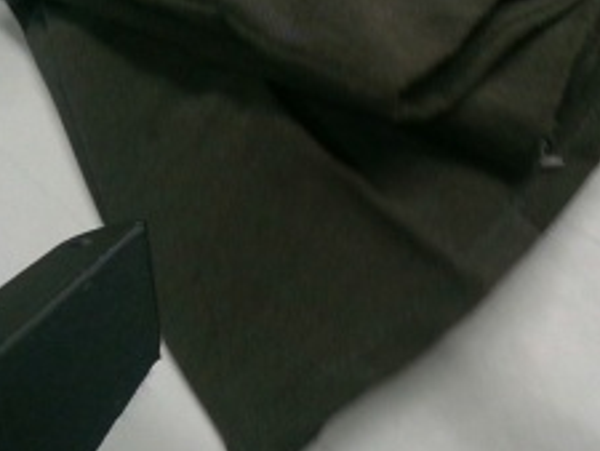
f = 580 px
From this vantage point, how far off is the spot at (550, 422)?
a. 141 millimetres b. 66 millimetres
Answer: a
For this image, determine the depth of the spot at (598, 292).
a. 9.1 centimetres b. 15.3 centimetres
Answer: b
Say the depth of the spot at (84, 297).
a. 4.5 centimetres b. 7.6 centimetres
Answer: b
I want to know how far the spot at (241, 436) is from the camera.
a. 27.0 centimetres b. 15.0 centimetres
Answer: b
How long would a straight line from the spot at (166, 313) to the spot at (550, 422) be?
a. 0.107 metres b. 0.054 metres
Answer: a
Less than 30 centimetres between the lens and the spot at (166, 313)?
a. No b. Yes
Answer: b
